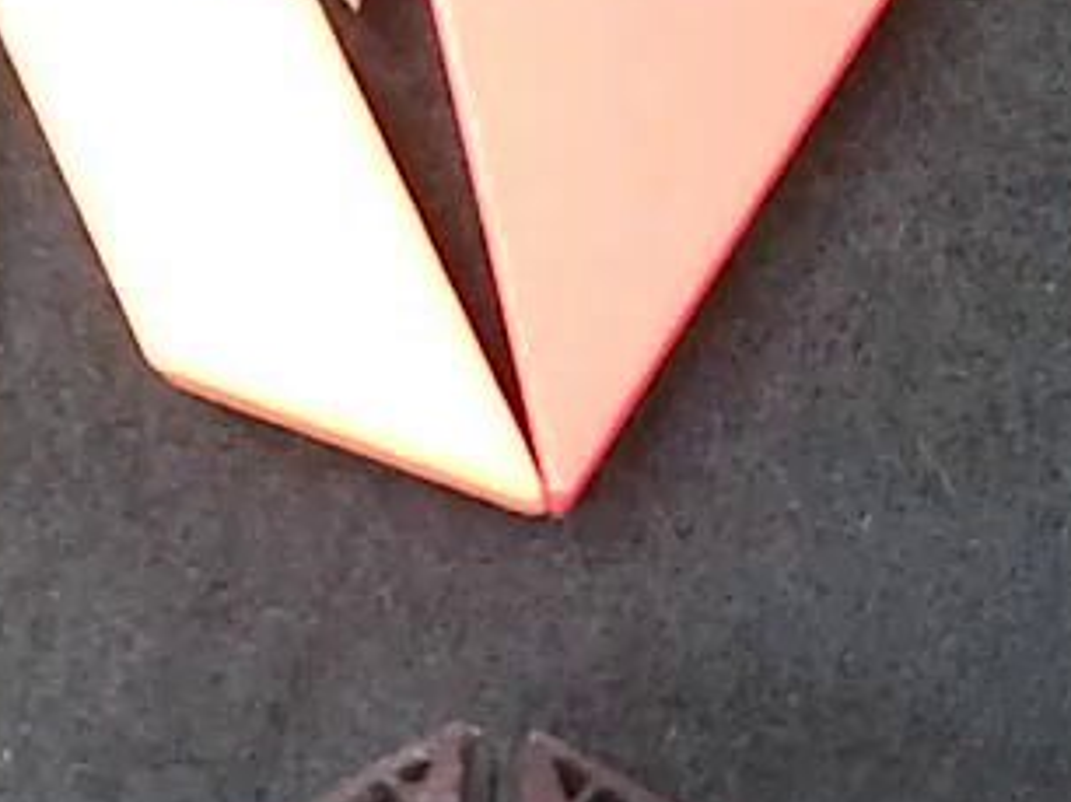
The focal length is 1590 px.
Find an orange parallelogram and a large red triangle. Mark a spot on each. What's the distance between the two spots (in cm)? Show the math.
Orange parallelogram: at (236, 215), depth ≈ 12.7 cm
Large red triangle: at (677, 8), depth ≈ 13.2 cm
Offset in the image plane ≈ 4.0 cm
Depth offset = 13.2 − 12.7 = 0.5 cm
Total distance = √(offset in the image plane² + depth offset²) = √(4.0² + 0.5²) = 4.0 cm
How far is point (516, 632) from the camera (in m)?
0.145
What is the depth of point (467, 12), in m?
0.129
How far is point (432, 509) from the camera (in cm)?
14.4
